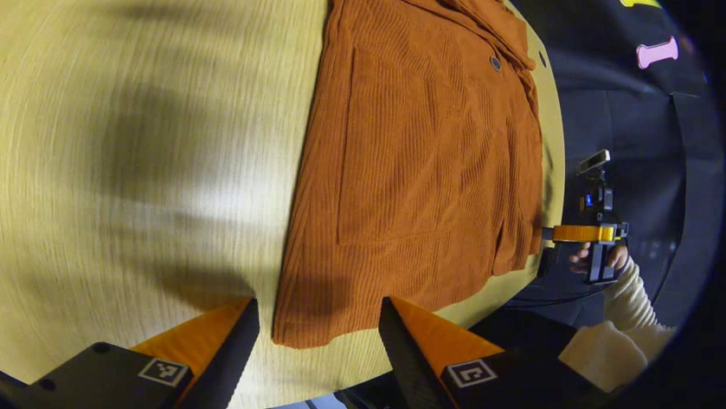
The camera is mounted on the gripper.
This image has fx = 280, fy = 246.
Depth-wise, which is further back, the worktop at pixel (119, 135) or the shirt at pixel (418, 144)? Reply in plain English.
Between the worktop at pixel (119, 135) and the shirt at pixel (418, 144), the object deeper in the scene is the shirt.
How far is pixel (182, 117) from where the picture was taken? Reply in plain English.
Looking through the camera, pixel (182, 117) is about 106 mm away.
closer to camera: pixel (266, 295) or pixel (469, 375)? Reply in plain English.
Weighing pixel (266, 295) against pixel (469, 375) for camera distance, the nearer is pixel (469, 375).
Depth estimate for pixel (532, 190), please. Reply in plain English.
Relative to the camera, pixel (532, 190) sits at a depth of 386 mm.
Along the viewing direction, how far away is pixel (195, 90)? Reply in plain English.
Pixel (195, 90) sits 107 mm from the camera.
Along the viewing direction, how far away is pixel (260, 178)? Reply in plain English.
The camera is separated from pixel (260, 178) by 136 mm.
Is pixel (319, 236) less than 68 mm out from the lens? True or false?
False.
